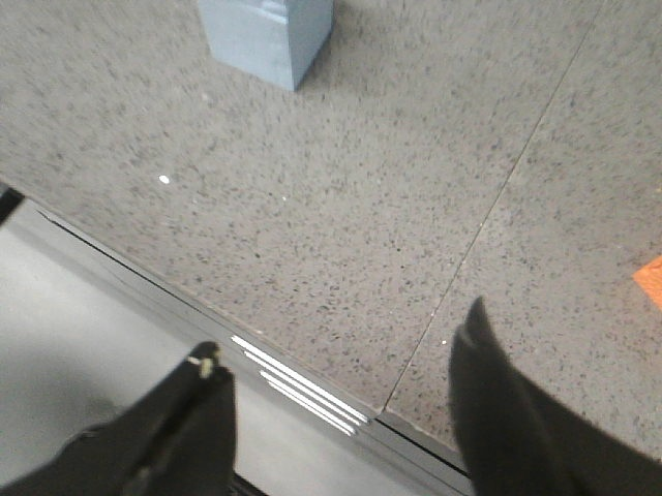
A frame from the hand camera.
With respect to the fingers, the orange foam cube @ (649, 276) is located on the right.
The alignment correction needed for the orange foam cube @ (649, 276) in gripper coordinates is 16.8 centimetres right and 4.6 centimetres down.
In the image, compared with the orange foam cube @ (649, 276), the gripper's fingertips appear lower.
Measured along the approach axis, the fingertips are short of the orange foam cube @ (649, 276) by 15.4 centimetres.
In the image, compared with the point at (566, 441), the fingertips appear higher.
